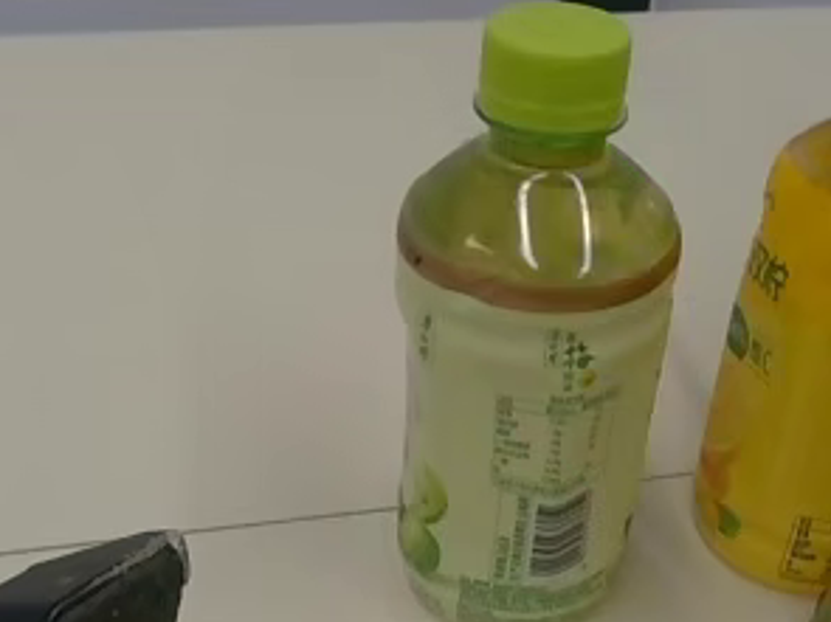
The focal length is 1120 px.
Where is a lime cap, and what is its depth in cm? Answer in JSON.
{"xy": [556, 57], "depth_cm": 20.7}
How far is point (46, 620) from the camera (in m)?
0.074
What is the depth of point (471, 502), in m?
0.263
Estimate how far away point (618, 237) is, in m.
0.225
